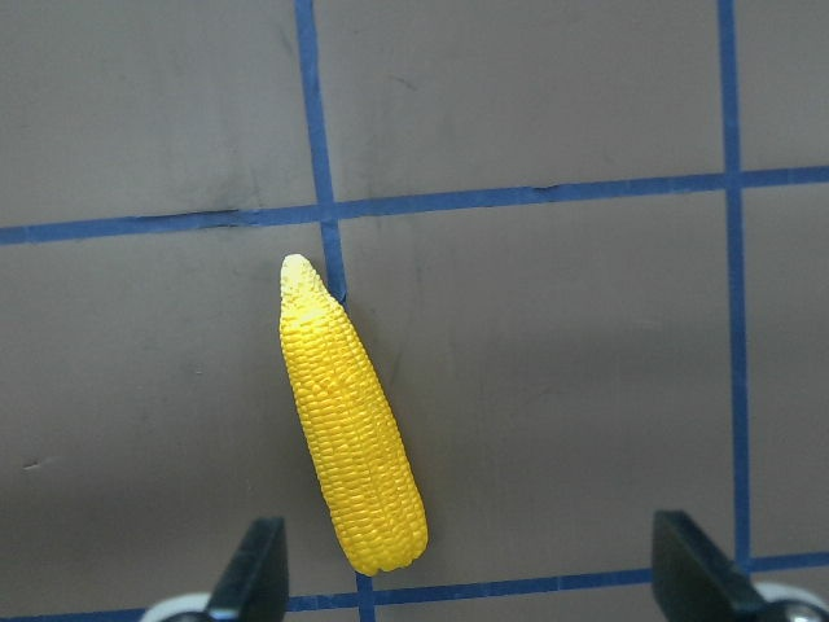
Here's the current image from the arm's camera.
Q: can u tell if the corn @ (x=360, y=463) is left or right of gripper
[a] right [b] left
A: [b] left
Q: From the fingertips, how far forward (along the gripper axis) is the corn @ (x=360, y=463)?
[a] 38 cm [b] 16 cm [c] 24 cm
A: [b] 16 cm
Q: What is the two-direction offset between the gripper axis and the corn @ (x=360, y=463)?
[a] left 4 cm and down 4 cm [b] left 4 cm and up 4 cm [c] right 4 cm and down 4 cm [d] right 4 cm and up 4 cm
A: [a] left 4 cm and down 4 cm
